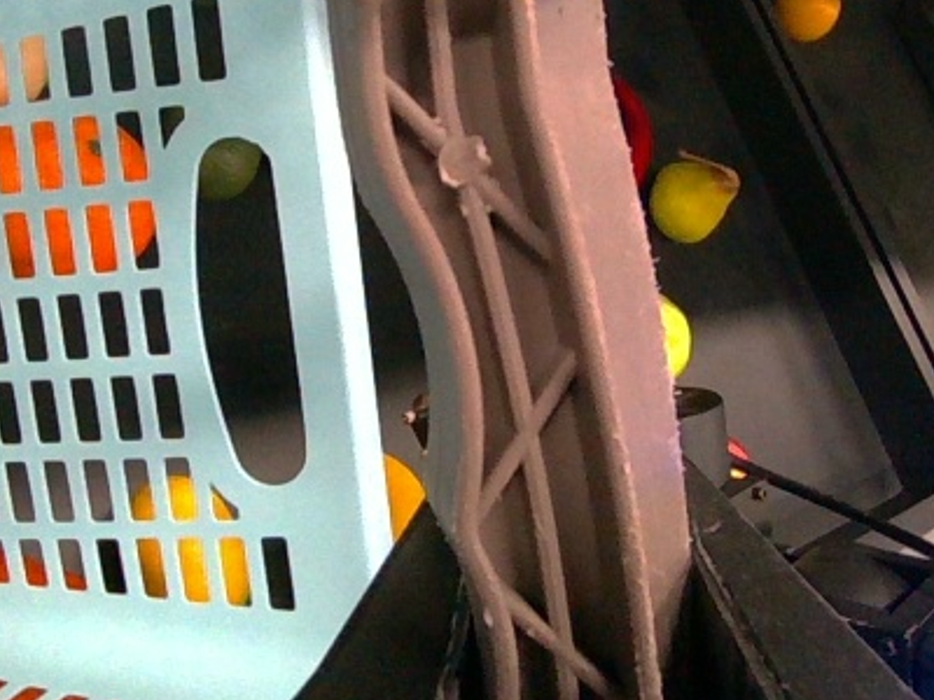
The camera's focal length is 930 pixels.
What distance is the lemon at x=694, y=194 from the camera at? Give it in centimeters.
It's about 79.6 centimeters away.

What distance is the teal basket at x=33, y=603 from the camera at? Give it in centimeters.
It's about 31.0 centimeters away.

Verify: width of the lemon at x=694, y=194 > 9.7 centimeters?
No.

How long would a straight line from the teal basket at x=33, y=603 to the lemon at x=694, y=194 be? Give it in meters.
Around 0.615 meters, point to point.

